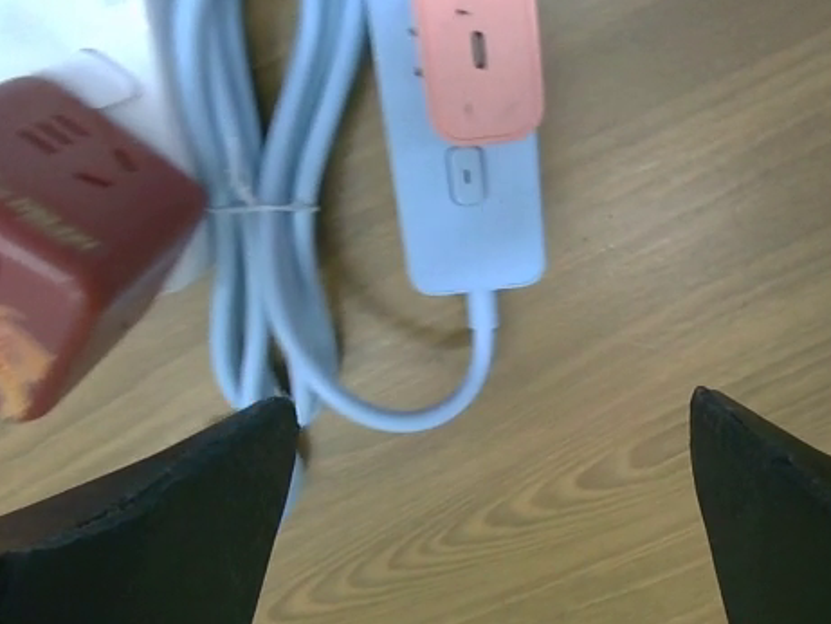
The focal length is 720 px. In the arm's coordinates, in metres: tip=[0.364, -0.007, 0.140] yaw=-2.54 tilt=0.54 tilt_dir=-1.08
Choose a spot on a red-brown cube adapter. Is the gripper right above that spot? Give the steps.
Red-brown cube adapter: at (44, 242)
Where the gripper would land: (482, 289)
Offset right in the image ≈ -0.093 m
Offset up in the image ≈ 0.036 m
Image right, in the arm's axes = (cos(yaw), sin(yaw)) = (cos(-2.54), sin(-2.54)) = (-0.824, -0.566)
Image up, in the arm's axes = (-sin(yaw), cos(yaw)) = (0.566, -0.824)
Move = offset right × image right + offset up × image up = -0.093 × (-0.824, -0.566) + 0.036 × (0.566, -0.824) = (0.097, 0.023) m
Goal = tip + move = (0.364, -0.007) + (0.097, 0.023) = (0.461, 0.016) m
Distance to move = √(0.097² + 0.023²) = 0.100 m
Lined up (within 0.02 m)? 0.100 ≥ 0.02, so no
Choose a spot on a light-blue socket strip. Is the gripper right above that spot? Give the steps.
Light-blue socket strip: at (476, 224)
Where the gripper would land: (482, 289)
Offset right in the image ≈ -0.001 m
Offset up in the image ≈ 0.022 m
Image right, in the arm's axes = (cos(yaw), sin(yaw)) = (cos(-2.54), sin(-2.54)) = (-0.824, -0.566)
Image up, in the arm's axes = (-sin(yaw), cos(yaw)) = (0.566, -0.824)
Move = offset right × image right + offset up × image up = -0.001 × (-0.824, -0.566) + 0.022 × (0.566, -0.824) = (0.013, -0.018) m
Goal = tip + move = (0.364, -0.007) + (0.013, -0.018) = (0.377, -0.025) m
Distance to move = √(0.013² + (-0.018)²) = 0.022 m
Lined up (within 0.02 m)? 0.022 ≥ 0.02, so no
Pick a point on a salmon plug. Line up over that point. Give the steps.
Salmon plug: at (476, 40)
Where the gripper would land: (482, 289)
Offset right in the image ≈ 0.000 m
Offset up in the image ≈ 0.074 m
Image right, in the arm's axes = (cos(yaw), sin(yaw)) = (cos(-2.54), sin(-2.54)) = (-0.824, -0.566)
Image up, in the arm's axes = (-sin(yaw), cos(yaw)) = (0.566, -0.824)
Move = offset right × image right + offset up × image up = 0.000 × (-0.824, -0.566) + 0.074 × (0.566, -0.824) = (0.042, -0.061) m
Goal = tip + move = (0.364, -0.007) + (0.042, -0.061) = (0.406, -0.068) m
Distance to move = √(0.042² + (-0.061)²) = 0.074 m
Already lined up (within 0.02 m)? 0.074 ≥ 0.02, so no
